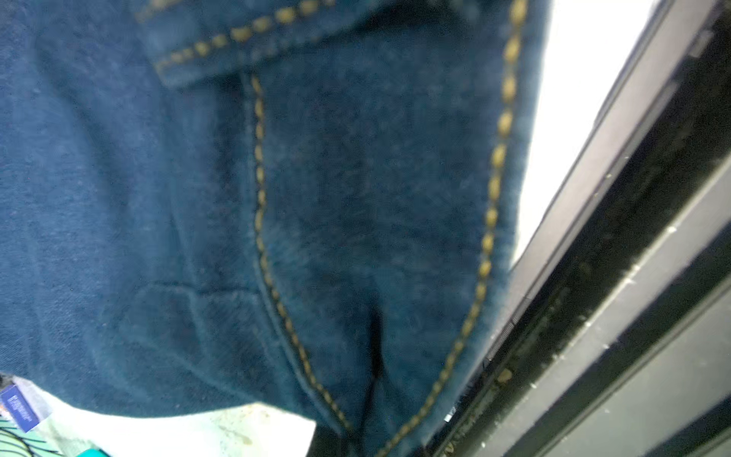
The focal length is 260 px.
distance from camera to the point at 586,327?
roughly 0.074 m
Estimate the distance that separates the point at 552,119 and the point at 348,399.
roughly 0.089 m
What's the 3D distance the point at 586,327 to the point at 113,93?
roughly 0.152 m
distance from camera to the point at 569,141?
roughly 0.064 m
Distance of the point at 569,141 relative to the point at 640,249?
roughly 0.031 m
